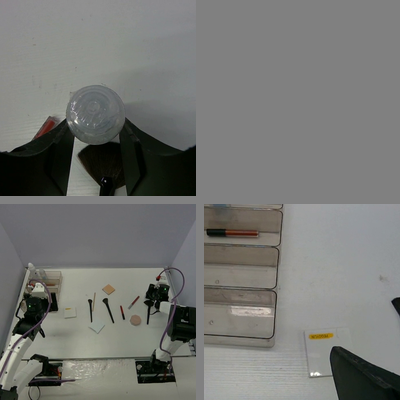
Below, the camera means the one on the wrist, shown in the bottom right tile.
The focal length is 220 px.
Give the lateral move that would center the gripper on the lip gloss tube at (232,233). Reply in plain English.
7.5 cm left.
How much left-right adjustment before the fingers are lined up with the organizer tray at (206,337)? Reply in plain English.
From here, 9.5 cm left.
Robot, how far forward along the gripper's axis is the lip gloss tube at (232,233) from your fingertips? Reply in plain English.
33.2 cm ahead.
